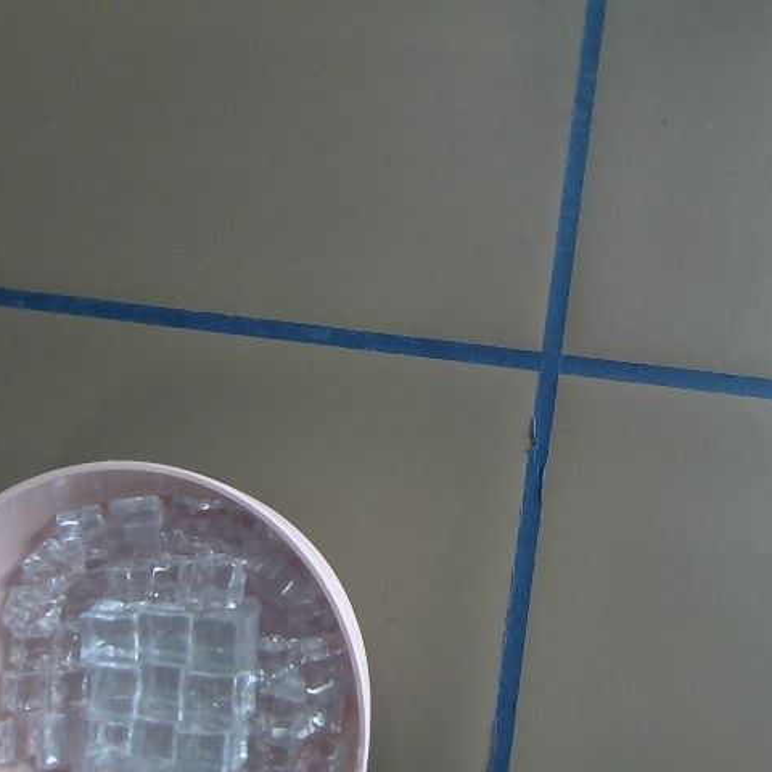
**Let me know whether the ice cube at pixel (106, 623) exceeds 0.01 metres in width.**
Yes.

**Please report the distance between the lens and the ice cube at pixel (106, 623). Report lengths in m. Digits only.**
0.327

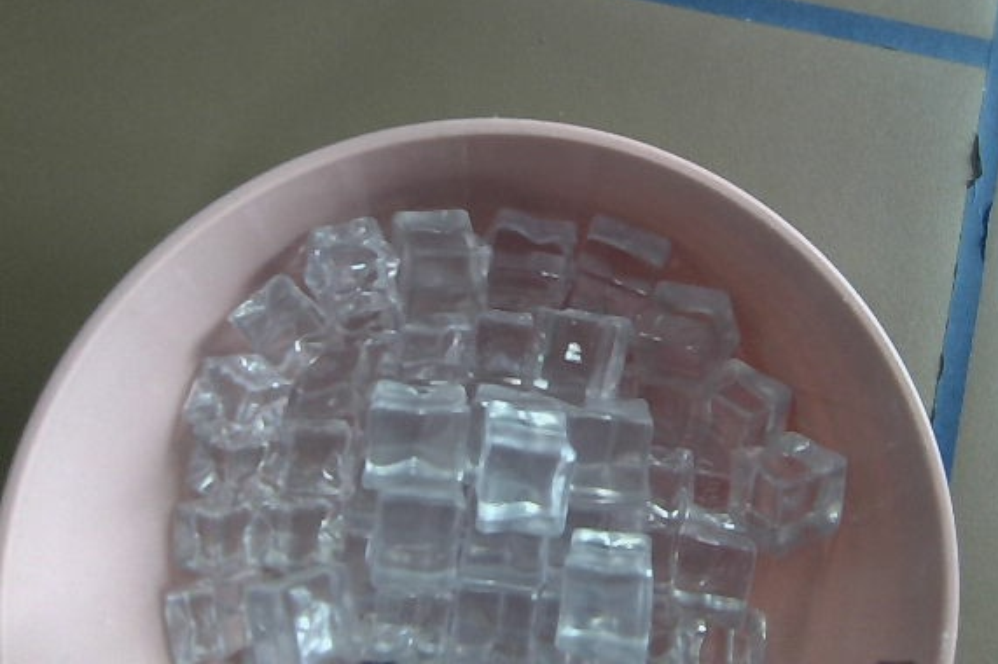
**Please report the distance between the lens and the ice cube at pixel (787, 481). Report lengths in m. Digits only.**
0.216

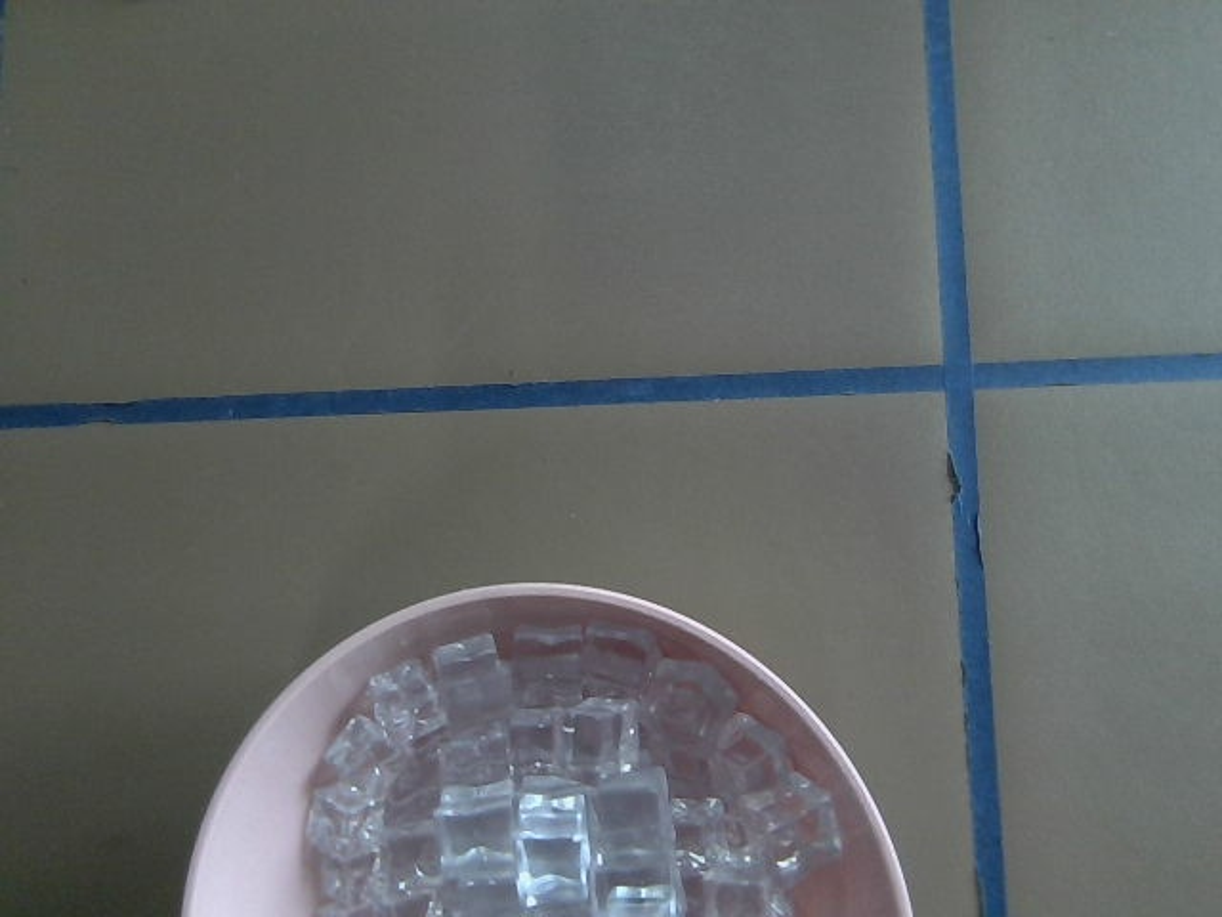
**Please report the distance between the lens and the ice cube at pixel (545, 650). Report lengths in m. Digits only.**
0.291

